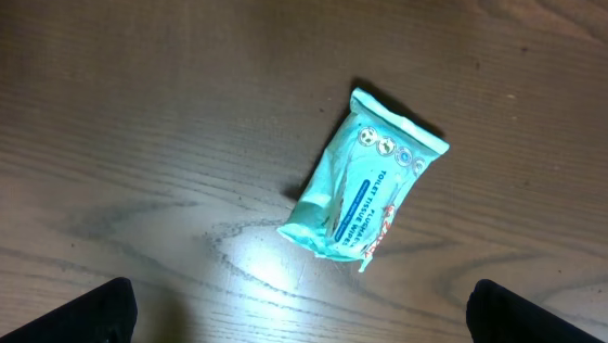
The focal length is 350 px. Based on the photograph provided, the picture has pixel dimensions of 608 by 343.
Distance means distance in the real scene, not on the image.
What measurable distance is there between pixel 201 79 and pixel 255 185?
8.9 cm

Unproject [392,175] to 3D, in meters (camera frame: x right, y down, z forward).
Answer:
(0.062, 0.003, 0.247)

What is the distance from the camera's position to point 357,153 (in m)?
0.247

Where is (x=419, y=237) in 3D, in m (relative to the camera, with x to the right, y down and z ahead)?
(0.099, 0.056, 0.302)

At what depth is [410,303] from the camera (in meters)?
0.318

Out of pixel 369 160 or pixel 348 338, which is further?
pixel 348 338

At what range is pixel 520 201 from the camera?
0.301 meters

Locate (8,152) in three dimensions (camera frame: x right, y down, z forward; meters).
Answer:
(-0.222, -0.014, 0.259)

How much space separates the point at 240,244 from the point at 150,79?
14.5cm

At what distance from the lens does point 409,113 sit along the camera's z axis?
0.275 meters

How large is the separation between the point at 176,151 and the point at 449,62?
0.219 m

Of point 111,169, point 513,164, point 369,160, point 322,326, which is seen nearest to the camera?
point 369,160

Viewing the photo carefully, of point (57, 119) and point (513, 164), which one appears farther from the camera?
point (513, 164)

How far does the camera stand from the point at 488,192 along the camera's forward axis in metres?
0.297

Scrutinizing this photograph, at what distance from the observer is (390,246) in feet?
0.992

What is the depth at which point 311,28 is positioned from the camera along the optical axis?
0.836 feet

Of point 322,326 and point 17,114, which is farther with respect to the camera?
point 322,326

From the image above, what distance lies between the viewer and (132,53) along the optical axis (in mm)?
249

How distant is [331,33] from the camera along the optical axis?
0.257 m

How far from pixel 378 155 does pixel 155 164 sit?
0.168 metres

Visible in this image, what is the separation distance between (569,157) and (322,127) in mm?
211

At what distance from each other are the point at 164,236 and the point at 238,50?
0.158 m

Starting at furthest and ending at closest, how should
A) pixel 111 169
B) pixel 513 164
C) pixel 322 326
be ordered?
pixel 322 326
pixel 513 164
pixel 111 169
